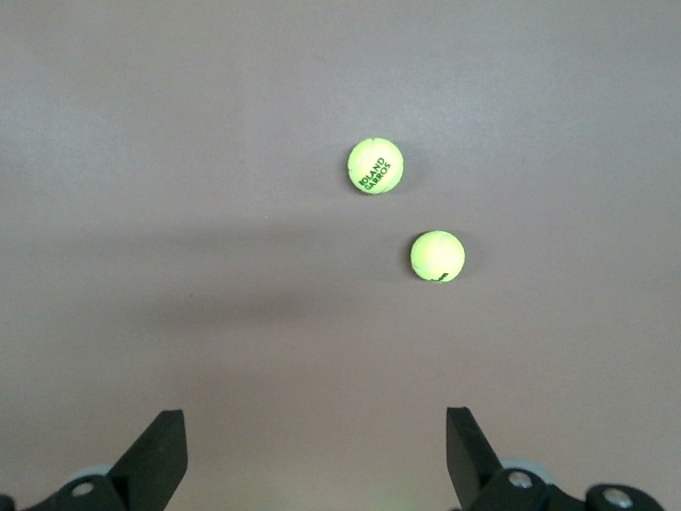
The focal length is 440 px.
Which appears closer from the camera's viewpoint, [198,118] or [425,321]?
[198,118]

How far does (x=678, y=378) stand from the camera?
0.641 m

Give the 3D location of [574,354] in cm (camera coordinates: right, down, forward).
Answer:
(34.0, 14.5, 63.6)

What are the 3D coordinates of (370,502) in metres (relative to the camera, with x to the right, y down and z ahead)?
(0.048, 0.388, 0.689)

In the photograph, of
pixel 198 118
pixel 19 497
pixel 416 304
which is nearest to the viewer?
pixel 198 118

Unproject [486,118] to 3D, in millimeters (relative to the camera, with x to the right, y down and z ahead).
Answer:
(190, -178, 571)

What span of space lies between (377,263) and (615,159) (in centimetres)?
34.5

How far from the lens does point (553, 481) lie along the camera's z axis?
679mm

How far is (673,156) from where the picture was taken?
0.576 m

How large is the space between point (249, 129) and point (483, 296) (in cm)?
39.2

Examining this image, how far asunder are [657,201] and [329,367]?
1.663ft

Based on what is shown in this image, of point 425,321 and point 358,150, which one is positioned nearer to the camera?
point 358,150

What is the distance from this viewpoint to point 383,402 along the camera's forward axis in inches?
25.75

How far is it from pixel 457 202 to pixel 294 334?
0.292 meters

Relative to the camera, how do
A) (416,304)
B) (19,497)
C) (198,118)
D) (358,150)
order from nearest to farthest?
1. (358,150)
2. (198,118)
3. (416,304)
4. (19,497)

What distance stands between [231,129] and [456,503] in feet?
2.135

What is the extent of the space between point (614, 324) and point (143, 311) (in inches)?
26.47

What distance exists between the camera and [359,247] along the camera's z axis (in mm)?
607

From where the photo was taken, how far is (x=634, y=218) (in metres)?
0.594

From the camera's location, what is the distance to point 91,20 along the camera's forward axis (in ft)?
1.806

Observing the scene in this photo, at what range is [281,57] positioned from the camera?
0.559 m

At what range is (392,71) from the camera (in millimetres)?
561

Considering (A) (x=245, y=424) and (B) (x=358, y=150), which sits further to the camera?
(A) (x=245, y=424)
